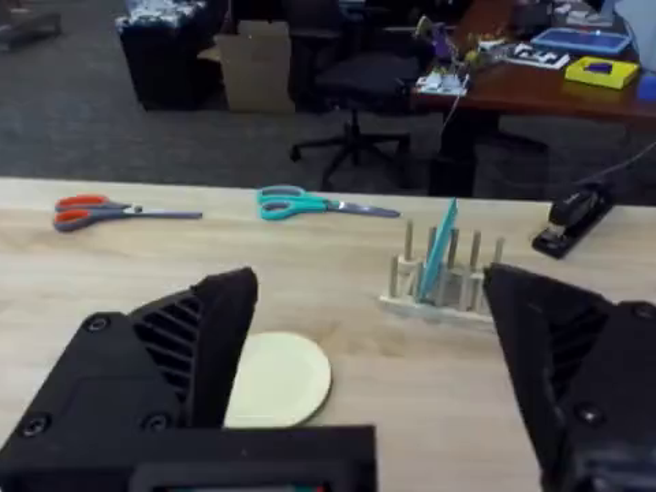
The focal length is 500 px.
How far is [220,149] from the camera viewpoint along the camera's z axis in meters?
2.953

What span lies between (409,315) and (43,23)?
6084 mm

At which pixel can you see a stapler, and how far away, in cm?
(577, 220), 61.5 cm

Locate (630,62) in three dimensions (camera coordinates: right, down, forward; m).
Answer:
(0.959, -0.584, 1.504)

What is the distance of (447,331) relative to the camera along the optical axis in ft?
1.679

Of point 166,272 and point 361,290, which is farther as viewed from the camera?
point 166,272

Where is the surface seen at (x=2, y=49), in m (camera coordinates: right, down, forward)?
(-3.007, -1.823, 4.855)

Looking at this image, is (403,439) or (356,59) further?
(356,59)

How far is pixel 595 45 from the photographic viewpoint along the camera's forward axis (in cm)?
163.8

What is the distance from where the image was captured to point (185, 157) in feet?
9.482

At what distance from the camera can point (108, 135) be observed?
10.445 ft

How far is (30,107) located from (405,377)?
3.966m

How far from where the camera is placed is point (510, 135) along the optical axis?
2.781 meters

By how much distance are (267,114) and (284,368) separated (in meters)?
3.056

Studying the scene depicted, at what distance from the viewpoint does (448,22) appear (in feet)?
10.236

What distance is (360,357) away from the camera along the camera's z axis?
0.492 m

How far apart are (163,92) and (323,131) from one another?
1.157 m
